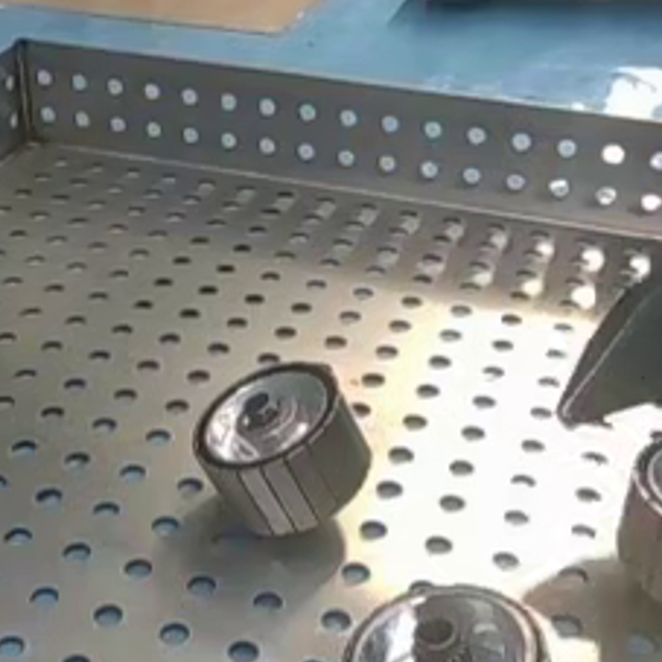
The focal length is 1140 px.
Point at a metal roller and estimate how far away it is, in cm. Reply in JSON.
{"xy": [284, 450], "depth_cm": 23.7}
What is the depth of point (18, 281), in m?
0.350
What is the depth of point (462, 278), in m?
0.346
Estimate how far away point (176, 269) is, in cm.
35.3
